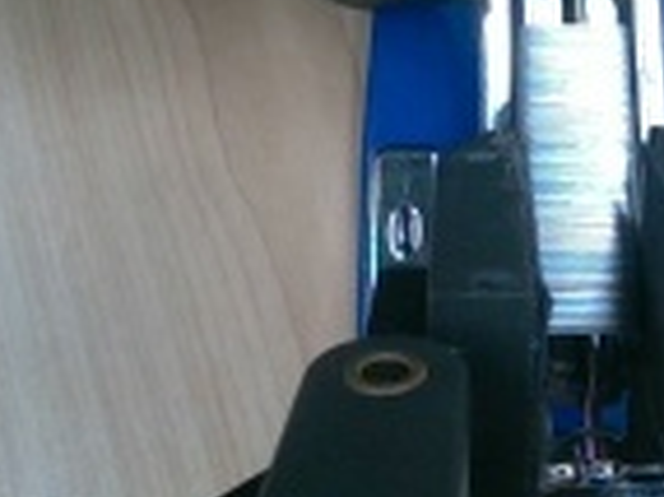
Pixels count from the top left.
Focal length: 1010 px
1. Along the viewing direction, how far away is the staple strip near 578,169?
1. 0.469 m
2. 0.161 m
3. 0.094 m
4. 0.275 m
3. 0.094 m
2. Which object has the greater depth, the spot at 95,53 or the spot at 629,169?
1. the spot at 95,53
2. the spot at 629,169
1. the spot at 95,53
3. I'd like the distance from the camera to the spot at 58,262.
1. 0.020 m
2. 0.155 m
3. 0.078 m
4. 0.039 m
2. 0.155 m
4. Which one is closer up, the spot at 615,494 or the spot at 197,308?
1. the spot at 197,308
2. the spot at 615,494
2. the spot at 615,494
